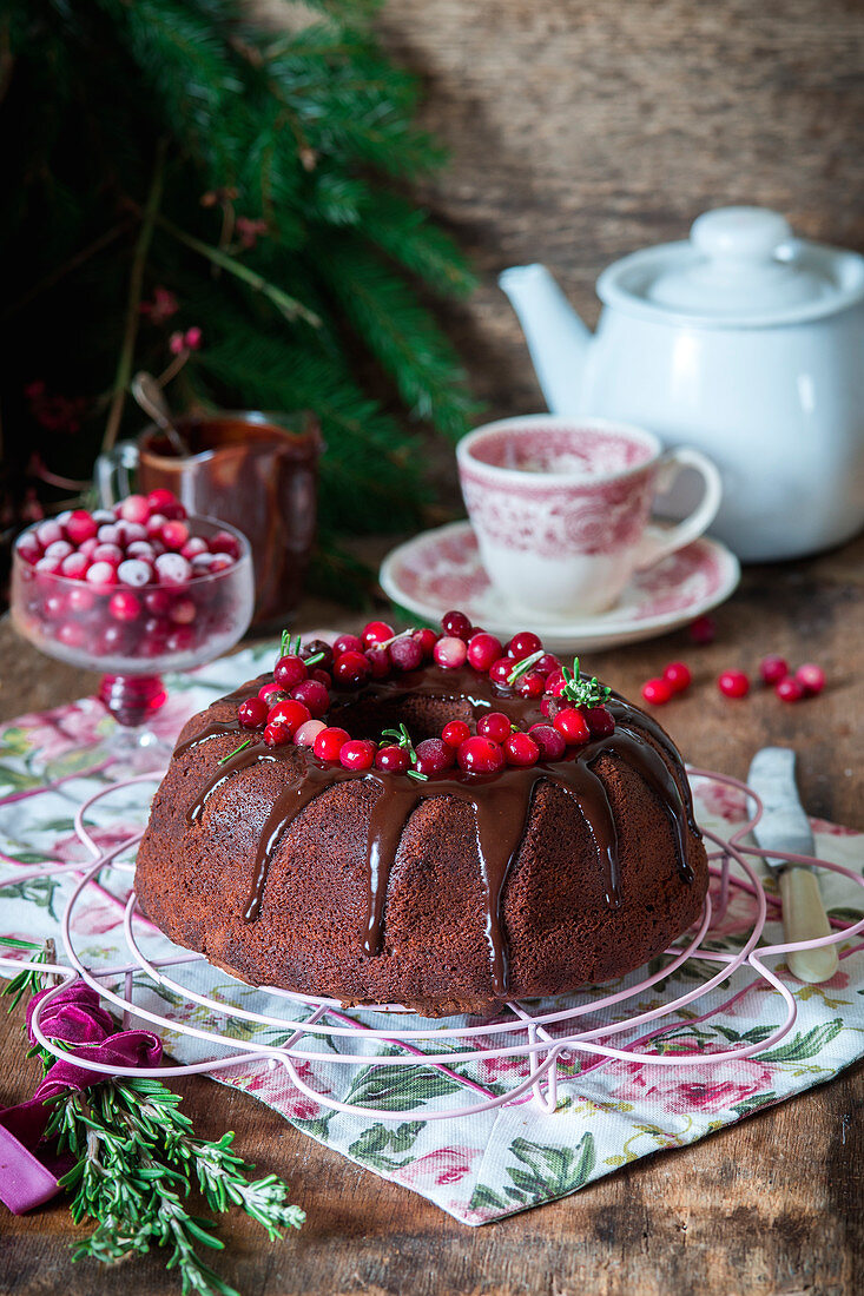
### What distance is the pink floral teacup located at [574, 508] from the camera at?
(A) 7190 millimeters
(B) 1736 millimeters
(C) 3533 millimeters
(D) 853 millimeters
D

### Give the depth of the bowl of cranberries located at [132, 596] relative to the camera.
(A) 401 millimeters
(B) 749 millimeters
B

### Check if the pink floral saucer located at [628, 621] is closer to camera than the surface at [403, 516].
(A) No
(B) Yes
B

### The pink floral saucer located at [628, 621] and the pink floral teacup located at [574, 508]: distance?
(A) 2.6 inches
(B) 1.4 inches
A

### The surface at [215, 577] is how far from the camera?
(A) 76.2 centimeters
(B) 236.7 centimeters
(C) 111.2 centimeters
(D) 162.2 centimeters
A

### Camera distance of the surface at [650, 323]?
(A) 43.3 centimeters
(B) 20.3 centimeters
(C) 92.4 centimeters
C

